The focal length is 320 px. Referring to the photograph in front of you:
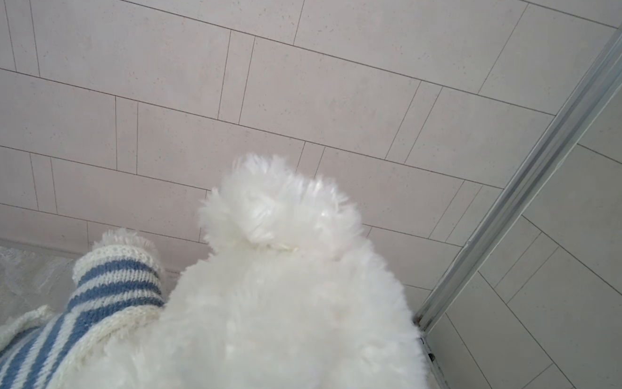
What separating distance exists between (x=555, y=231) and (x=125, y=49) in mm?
748

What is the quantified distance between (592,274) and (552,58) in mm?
307

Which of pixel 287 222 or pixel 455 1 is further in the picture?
pixel 455 1

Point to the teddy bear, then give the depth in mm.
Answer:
[276, 311], 82 mm

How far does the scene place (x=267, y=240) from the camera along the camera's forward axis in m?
0.094

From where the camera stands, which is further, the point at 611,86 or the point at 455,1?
the point at 611,86

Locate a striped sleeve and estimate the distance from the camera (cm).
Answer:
[117, 281], 14.2 cm

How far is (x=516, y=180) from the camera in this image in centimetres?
67.1

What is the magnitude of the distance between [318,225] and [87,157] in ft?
1.972

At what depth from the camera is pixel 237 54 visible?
19.90 inches

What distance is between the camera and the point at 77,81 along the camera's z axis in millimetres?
472

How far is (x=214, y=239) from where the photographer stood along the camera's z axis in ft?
0.343

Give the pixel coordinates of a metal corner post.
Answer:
(590,112)

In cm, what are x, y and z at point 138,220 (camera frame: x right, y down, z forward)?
(-35.9, 5.0, 59.9)

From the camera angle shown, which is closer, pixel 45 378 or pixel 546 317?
pixel 45 378

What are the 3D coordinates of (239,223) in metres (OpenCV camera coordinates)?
(-0.023, 0.009, 0.096)

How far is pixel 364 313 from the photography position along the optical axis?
0.092 meters

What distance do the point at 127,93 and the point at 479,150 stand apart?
621 millimetres

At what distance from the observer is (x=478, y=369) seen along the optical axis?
2.181 feet

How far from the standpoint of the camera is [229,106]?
0.537 meters
